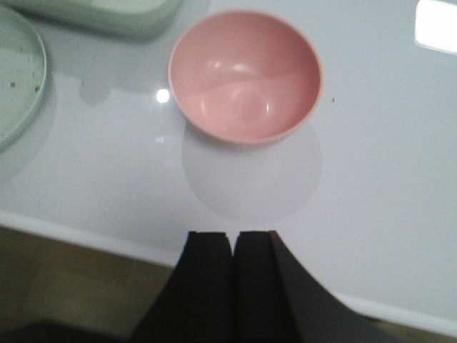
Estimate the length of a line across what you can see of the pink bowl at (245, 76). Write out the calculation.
Actual span ≈ 13.2 cm
Edge pixels: (168, 76), (320, 76)
Span in the image = 320 - 168 = 152 px
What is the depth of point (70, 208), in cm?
31.1
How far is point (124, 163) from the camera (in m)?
0.331
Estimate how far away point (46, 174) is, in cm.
32.0
